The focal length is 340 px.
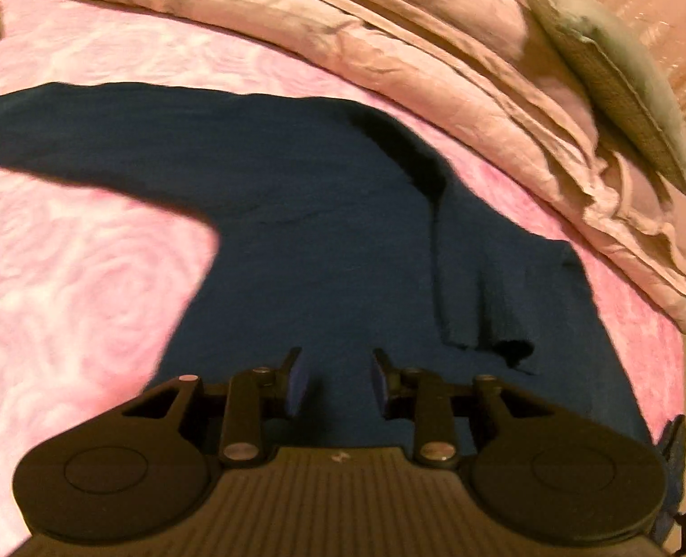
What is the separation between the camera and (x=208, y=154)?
0.797 ft

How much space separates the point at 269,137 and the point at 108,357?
0.22 meters

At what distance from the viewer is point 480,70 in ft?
1.06

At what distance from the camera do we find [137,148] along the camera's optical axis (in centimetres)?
22.1

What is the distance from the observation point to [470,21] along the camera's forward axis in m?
0.29

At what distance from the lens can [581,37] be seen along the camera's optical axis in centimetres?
23.5

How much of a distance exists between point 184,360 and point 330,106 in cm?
26.3

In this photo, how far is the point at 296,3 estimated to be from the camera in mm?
289

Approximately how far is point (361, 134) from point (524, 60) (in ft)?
0.80

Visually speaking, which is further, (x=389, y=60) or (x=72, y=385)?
(x=389, y=60)

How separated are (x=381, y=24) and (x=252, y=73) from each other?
161 millimetres

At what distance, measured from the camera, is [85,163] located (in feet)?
0.65

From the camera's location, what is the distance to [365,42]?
316 mm

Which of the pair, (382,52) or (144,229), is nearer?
(144,229)

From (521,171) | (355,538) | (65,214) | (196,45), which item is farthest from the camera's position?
(521,171)

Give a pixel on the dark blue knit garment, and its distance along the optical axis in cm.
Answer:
[311, 239], 24.5 cm

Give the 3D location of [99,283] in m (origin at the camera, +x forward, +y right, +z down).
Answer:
(0.183, -0.164, 0.003)

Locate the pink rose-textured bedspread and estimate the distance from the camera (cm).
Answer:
[77, 280], 17.6 cm

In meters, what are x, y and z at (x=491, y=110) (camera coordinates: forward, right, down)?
(0.341, 0.180, -0.204)
